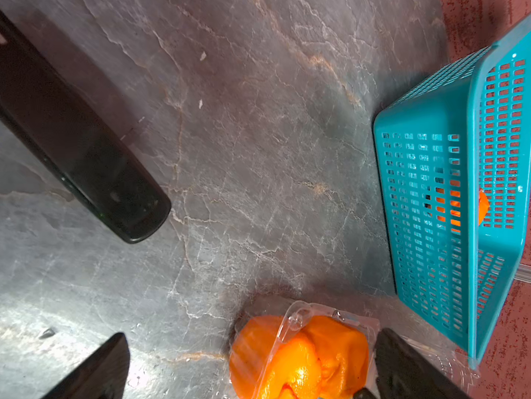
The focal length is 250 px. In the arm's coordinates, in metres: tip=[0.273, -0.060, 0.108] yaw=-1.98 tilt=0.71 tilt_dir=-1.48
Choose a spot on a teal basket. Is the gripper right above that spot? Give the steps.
Teal basket: pixel (455, 136)
Spot straight below the gripper: (167, 261)
Error right in the picture ~ 0.225 m
Error up in the picture ~ 0.081 m
Picture right, in the arm's axes = (cos(yaw), sin(yaw)) = (cos(-1.98), sin(-1.98)) = (-0.398, -0.917)
Picture up, in the arm's axes = (-sin(yaw), cos(yaw)) = (0.917, -0.398)
Move = error right * picture right + error up * picture up = 0.225 * (-0.398, -0.917) + 0.081 * (0.917, -0.398) = (-0.015, -0.239) m
Goal = tip + move = (0.273, -0.060) + (-0.015, -0.239) = (0.258, -0.299) m
Distance to move = sqrt((-0.015)**2 + (-0.239)**2) = 0.239 m
Lined up (within 0.02 m)? 0.239 >= 0.02, so no
